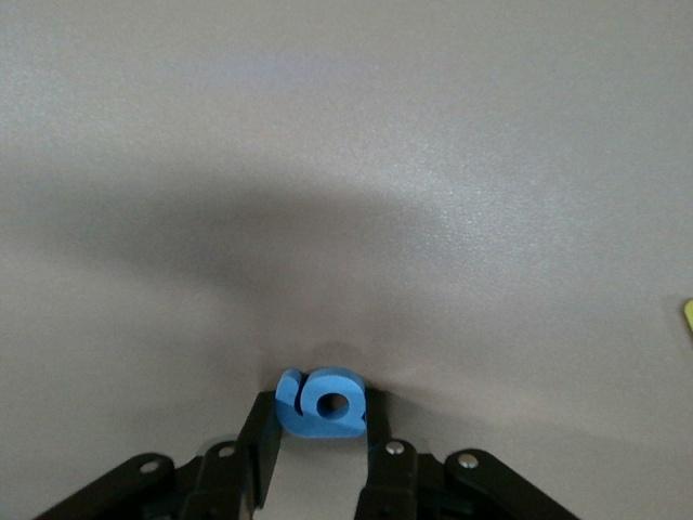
Question: Which is nearest the camera out of the spot at pixel (437, 21) and the spot at pixel (143, 478)?
Answer: the spot at pixel (143, 478)

